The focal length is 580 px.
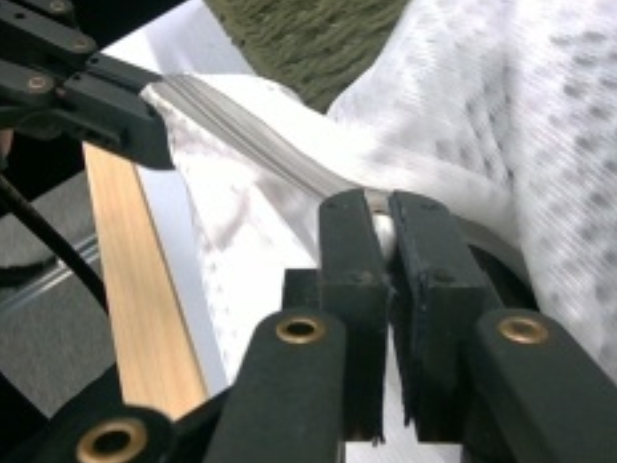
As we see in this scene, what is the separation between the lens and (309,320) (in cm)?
7.3

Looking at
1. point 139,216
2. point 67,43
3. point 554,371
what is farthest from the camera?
point 139,216

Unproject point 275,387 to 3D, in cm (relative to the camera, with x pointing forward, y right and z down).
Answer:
(6.2, -0.3, 1.6)

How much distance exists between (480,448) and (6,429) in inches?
19.31

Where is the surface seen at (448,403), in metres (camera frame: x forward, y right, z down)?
(0.079, 0.019, 0.023)

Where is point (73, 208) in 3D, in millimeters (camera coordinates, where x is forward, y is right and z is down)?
(1577, -635, -63)

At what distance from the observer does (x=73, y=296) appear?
1.39 metres

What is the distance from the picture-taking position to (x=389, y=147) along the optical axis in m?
0.14

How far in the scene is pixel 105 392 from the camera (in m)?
0.39

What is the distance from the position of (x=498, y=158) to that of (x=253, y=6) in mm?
136

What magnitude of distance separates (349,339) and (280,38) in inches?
7.39

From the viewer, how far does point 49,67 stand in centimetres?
19.7

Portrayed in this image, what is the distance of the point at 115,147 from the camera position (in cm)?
18.9

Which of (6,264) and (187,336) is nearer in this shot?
(187,336)

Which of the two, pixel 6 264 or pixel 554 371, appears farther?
pixel 6 264

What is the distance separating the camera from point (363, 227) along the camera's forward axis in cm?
9.3

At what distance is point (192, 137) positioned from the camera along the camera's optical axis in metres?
0.17

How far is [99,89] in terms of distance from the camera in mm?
182

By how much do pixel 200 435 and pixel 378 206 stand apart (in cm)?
6.2

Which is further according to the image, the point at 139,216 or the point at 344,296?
the point at 139,216

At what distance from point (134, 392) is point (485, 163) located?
0.21m

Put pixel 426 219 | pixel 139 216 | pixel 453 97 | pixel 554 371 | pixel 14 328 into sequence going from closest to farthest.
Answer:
1. pixel 554 371
2. pixel 426 219
3. pixel 453 97
4. pixel 139 216
5. pixel 14 328

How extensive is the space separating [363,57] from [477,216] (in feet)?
0.48
